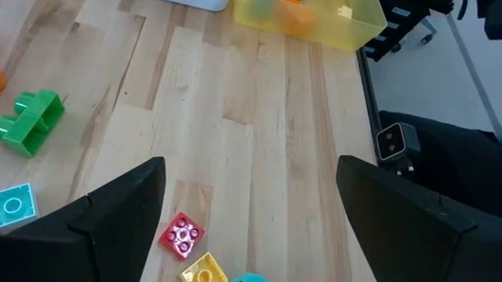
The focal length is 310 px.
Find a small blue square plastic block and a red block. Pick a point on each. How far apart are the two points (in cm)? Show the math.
Small blue square plastic block: pixel (12, 207), depth ~ 26.6 cm
Red block: pixel (182, 234), depth ~ 29.7 cm
Gap across the image ~ 15.0 cm
Depth gap = 29.7 - 26.6 = 3.1 cm
Straight-line distance = sqrt(gap across the image**2 + depth gap**2) = sqrt(15.0**2 + 3.1**2) = 15.3 cm
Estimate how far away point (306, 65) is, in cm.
49.4
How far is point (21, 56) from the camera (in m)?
0.366
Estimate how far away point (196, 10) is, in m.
0.488
